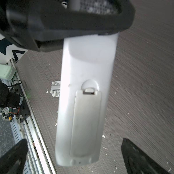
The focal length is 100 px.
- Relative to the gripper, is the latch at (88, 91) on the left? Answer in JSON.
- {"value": false}
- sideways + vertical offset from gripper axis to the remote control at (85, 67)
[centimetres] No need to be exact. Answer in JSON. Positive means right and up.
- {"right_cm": 1, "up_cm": 6}
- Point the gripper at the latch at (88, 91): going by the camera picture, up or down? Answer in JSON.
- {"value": "up"}
